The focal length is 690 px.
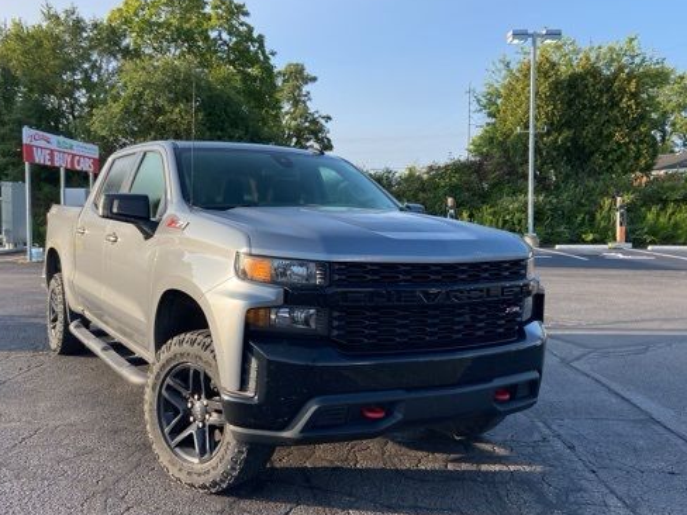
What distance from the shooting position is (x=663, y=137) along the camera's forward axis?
240 ft

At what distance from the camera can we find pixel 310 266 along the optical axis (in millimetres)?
3200

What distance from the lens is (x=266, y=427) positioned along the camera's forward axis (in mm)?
3150

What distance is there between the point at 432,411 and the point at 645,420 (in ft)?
8.55

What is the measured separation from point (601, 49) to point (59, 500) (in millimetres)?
53769

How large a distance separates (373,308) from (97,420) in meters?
2.54

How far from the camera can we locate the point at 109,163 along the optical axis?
19.4 feet

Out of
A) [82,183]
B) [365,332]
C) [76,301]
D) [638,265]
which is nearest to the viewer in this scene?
[365,332]

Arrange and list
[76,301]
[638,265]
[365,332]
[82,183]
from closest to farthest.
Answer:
[365,332], [76,301], [638,265], [82,183]

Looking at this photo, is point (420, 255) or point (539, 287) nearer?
point (420, 255)

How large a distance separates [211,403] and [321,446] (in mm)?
1062

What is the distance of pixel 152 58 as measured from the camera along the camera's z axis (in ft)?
108

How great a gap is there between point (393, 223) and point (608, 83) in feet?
93.9

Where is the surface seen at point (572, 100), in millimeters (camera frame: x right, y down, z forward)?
(9634, -6624, 29543)

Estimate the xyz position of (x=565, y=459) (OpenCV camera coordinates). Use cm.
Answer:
(136, 124, 434)

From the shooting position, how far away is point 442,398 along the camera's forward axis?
3357 mm

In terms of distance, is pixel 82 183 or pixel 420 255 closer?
pixel 420 255

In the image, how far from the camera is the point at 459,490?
382cm

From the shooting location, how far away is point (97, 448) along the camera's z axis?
4.23 m

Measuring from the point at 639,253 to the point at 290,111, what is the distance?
1493 inches

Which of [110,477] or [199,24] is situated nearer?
[110,477]

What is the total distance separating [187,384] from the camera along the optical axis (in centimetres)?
371

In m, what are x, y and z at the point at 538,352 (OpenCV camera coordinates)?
(1.07, 0.52, 3.85)
